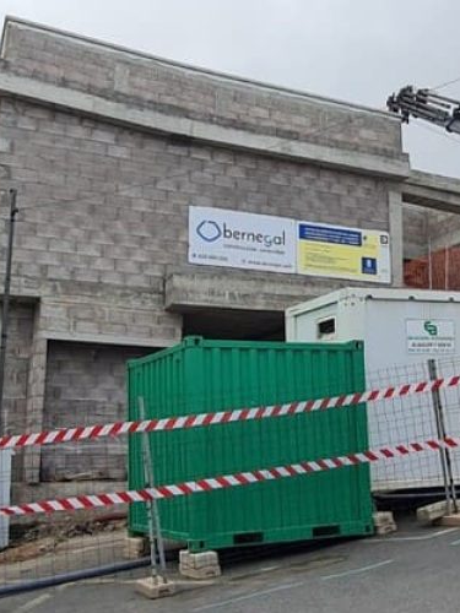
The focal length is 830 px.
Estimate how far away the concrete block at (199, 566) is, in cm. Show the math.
Edges: (177, 564), (220, 564)
Real span ≈ 37.6 cm
Span in pixels = 220 - 177 = 43 px
Distance from the camera = focal length · real span / span in pixels = 830 · 37.6 / 43 = 725.8 cm
